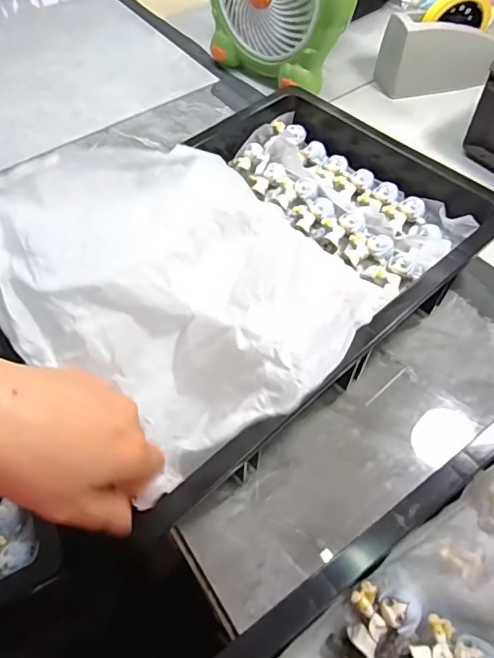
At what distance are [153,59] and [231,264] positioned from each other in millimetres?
513

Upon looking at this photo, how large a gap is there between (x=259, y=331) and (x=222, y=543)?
0.568 feet

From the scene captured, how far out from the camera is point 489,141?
588 mm

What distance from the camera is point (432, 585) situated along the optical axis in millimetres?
355

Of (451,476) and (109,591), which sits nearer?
(451,476)

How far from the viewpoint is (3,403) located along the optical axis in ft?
0.67

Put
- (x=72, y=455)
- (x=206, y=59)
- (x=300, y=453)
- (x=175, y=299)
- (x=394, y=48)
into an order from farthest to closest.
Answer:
(x=206, y=59), (x=394, y=48), (x=300, y=453), (x=175, y=299), (x=72, y=455)

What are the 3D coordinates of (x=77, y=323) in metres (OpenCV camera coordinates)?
(-0.122, -0.005, 0.349)

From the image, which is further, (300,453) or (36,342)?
(300,453)

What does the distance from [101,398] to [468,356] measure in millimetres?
365

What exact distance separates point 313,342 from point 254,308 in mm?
51

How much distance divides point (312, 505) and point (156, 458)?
0.640ft

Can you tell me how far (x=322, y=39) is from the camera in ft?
1.99

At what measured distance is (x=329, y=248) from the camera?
1.631 ft

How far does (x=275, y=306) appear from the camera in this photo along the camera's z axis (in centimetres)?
37.1

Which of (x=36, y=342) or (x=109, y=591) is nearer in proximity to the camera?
(x=36, y=342)

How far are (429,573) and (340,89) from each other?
1.972 ft

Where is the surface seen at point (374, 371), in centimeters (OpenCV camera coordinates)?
(11.7, 3.8, 47.4)

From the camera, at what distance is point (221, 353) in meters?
0.35

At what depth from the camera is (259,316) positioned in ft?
1.18

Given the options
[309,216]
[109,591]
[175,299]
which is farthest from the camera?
[109,591]

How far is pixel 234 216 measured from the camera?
44.1 centimetres

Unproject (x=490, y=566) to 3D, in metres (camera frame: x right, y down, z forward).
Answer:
(0.168, 0.163, 0.370)
